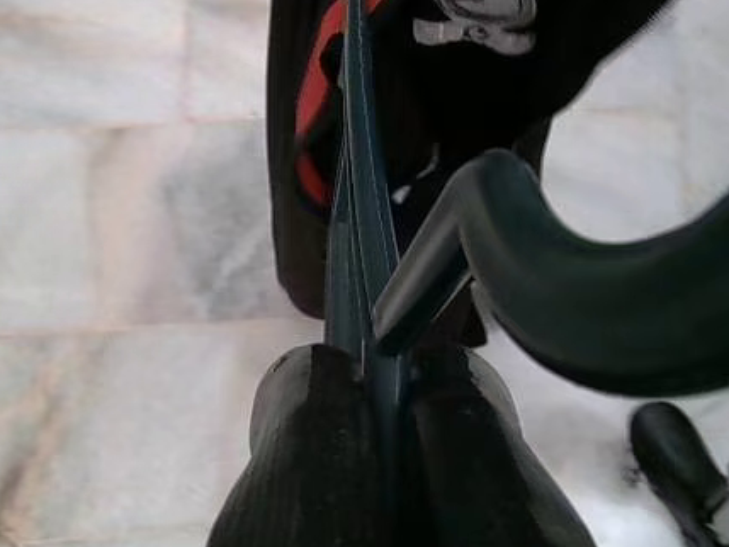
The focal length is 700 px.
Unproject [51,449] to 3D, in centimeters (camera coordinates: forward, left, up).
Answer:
(73.3, 34.7, -19.5)

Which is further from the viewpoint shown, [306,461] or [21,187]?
[21,187]

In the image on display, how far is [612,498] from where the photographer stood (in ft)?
2.332

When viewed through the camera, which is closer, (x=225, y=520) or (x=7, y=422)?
(x=225, y=520)

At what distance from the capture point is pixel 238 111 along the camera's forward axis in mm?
836

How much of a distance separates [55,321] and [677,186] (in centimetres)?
73.6

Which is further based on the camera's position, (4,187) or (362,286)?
(4,187)

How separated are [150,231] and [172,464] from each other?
26.9 cm

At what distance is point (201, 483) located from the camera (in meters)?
0.726

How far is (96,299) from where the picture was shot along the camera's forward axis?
77.6 cm

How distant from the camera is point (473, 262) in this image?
0.208 feet

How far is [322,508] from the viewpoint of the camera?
0.058 m

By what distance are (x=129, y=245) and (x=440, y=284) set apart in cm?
77.4

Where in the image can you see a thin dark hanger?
[357, 236]

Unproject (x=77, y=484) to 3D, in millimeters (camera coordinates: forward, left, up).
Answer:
(724, 315, -232)

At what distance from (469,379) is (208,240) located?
74.4cm

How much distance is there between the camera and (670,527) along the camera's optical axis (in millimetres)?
702

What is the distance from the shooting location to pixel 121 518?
0.716 meters
